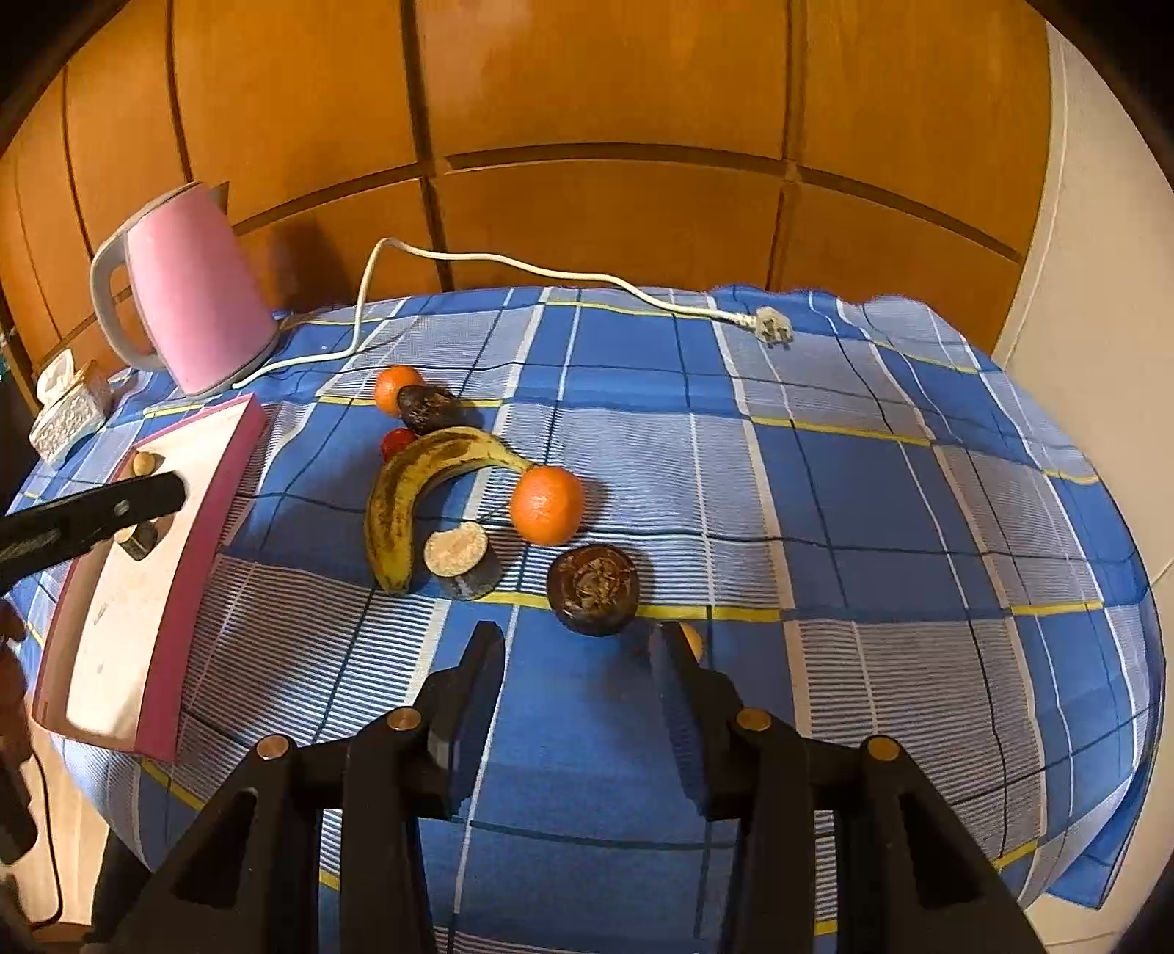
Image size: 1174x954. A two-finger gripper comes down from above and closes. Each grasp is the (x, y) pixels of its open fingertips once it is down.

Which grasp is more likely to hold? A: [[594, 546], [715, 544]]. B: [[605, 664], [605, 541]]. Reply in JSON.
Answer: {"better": "B", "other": "slips"}

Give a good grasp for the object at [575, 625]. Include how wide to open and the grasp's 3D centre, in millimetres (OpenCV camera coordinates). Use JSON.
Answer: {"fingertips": [[525, 596], [659, 598]], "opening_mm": 63, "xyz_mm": [7, 40, 209]}

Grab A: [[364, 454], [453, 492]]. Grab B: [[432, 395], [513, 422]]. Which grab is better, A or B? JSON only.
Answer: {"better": "A", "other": "slips"}

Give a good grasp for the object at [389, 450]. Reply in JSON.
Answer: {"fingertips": [[365, 456], [450, 492]]}

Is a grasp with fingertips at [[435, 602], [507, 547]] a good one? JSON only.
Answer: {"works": true}

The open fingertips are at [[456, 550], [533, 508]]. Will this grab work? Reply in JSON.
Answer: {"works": false, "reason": "finger_hits_object"}

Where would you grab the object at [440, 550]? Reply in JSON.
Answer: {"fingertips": [[431, 616], [487, 517]]}

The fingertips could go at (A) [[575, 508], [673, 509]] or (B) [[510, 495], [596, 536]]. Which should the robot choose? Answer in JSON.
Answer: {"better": "B", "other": "finger_hits_object"}

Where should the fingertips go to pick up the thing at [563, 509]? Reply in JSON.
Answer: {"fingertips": [[491, 524], [603, 511]]}

